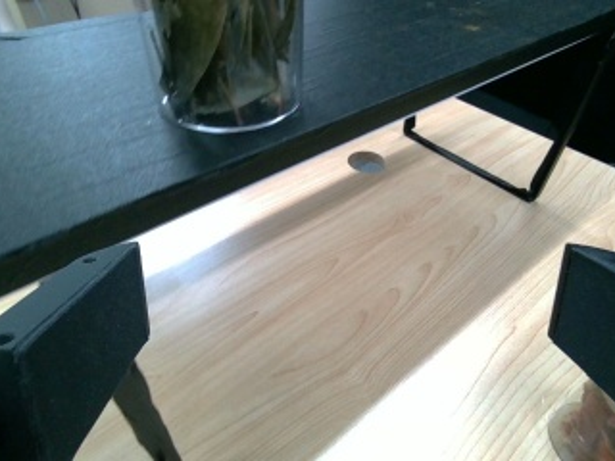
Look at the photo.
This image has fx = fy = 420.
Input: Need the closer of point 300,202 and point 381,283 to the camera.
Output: point 381,283
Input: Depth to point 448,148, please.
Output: around 21.9 inches
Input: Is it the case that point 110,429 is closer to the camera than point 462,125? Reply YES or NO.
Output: YES
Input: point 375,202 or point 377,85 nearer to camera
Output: point 377,85
